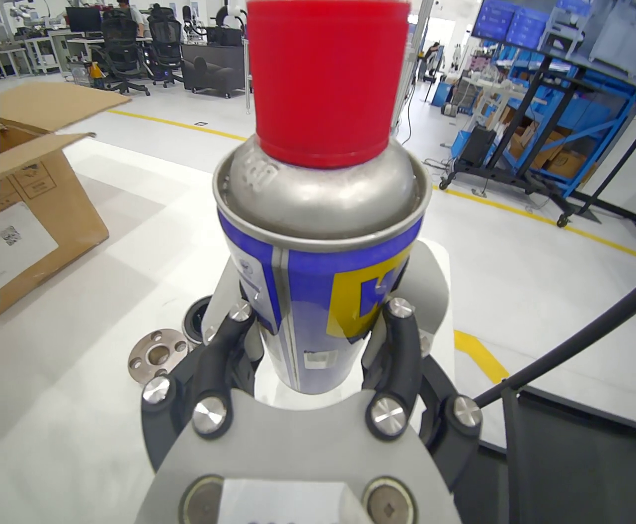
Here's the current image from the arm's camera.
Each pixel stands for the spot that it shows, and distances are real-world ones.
A straight line from pixel (115, 496) to pixel (233, 53) would be 4.57 m long.
The z-distance from the camera to pixel (520, 183) is 1.87 m.
Out of pixel (48, 209) and pixel (233, 53), closest to the camera is pixel (48, 209).
